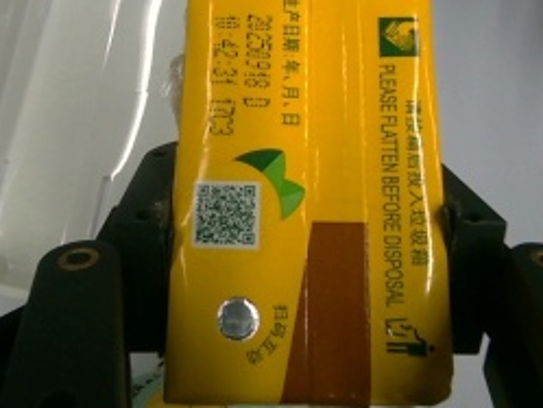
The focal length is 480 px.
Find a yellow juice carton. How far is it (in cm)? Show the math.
Pixel: (310, 317)
Endpoints: (175, 195), (441, 198)
Span in the image = √((441 − 175)² + (198 − 195)²) = 266 px
Real span ≈ 4.3 cm
Distance from the camera = focal length × real span ÷ span in the image = 480 × 4.3 ÷ 266 = 7.8 cm
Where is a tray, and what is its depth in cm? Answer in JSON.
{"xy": [55, 110], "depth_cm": 25.4}
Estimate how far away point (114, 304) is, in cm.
6.1
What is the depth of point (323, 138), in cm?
7.8
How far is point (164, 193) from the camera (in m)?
0.083
